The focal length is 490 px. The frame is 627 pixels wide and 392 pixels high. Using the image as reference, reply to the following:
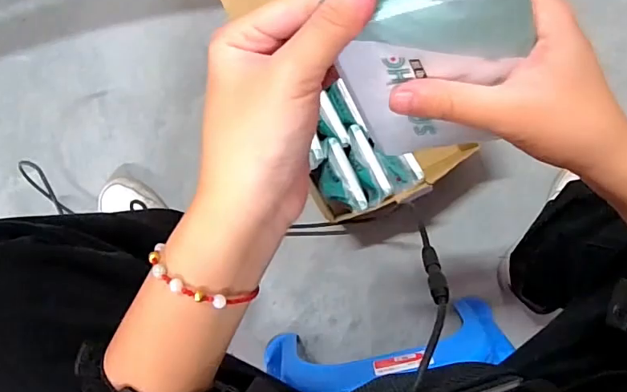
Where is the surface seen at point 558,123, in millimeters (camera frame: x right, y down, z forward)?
(96, -30, 177)

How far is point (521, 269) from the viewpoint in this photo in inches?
20.90

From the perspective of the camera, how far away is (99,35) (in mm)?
632

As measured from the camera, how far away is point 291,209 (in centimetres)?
20.2

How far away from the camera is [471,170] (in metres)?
0.611

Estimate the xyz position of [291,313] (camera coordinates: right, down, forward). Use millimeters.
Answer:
(-30, 150, 626)

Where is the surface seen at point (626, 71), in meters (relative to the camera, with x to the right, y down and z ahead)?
(0.450, -0.192, 0.600)

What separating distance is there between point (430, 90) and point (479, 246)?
46.6cm

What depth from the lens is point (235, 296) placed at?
0.199 metres

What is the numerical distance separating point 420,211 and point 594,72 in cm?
43.7

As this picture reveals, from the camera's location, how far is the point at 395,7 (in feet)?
0.577

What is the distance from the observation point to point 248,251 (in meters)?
0.190

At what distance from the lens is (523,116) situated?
0.180 meters

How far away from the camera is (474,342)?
1.614 feet
